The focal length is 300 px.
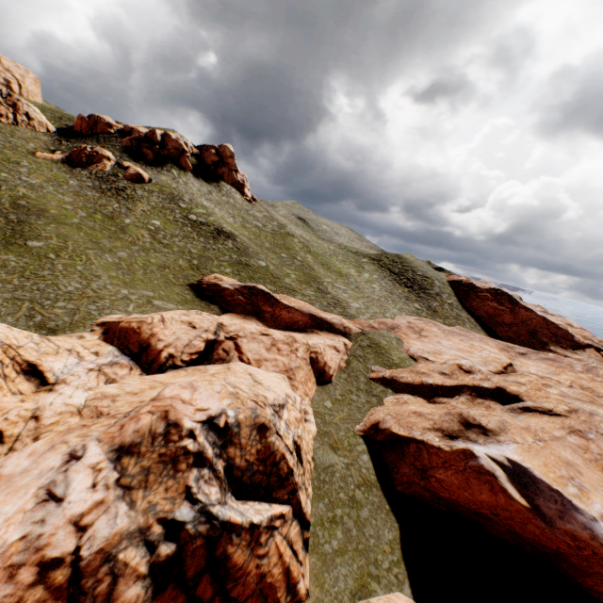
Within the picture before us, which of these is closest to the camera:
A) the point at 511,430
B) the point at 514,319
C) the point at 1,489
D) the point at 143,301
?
the point at 1,489

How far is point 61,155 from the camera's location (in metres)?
44.4

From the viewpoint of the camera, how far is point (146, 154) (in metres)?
50.2

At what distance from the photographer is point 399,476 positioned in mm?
20281

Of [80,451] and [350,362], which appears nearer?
[80,451]

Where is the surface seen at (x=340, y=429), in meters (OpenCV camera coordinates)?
(2.97, 9.69, 22.88)

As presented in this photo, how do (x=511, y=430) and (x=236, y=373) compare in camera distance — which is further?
(x=511, y=430)

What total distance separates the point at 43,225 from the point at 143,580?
1277 inches

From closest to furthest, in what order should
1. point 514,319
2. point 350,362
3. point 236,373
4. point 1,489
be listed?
point 1,489
point 236,373
point 350,362
point 514,319

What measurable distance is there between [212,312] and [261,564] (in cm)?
2151

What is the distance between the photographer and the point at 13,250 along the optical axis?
81.9 feet

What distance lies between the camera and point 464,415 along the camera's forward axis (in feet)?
69.7

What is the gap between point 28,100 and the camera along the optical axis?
63.6m

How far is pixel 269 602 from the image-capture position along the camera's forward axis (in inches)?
482

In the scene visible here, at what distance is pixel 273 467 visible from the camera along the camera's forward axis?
14.4 meters

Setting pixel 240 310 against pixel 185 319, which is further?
pixel 240 310

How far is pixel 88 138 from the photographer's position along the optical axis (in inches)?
2034

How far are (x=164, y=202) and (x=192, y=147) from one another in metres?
20.0

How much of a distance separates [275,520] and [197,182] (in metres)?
54.2

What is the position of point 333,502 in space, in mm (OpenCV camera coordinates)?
(1884, 12009, 18000)

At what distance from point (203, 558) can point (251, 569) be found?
7.64 ft

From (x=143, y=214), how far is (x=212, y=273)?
13700 millimetres

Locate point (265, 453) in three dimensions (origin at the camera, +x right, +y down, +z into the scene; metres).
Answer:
(-1.73, 7.27, 14.40)
